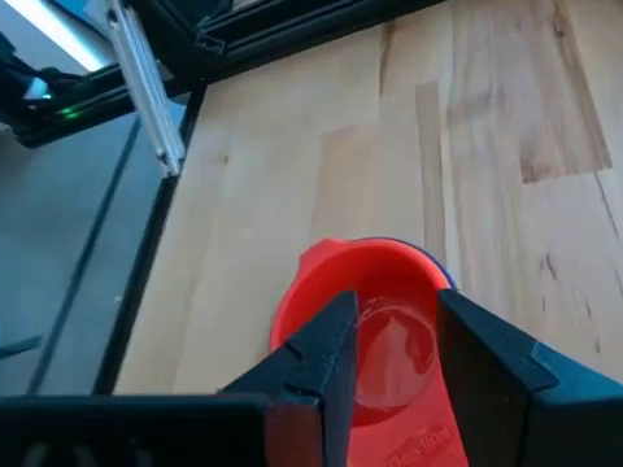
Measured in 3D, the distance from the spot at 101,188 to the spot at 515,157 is 2.283 metres.
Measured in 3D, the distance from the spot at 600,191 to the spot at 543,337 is 0.082 metres.
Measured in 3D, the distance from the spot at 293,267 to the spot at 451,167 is 0.116 metres.
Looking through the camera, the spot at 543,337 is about 0.181 metres away.
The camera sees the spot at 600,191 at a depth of 0.196 metres.
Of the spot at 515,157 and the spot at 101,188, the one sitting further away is the spot at 101,188.
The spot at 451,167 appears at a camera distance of 0.248 metres.
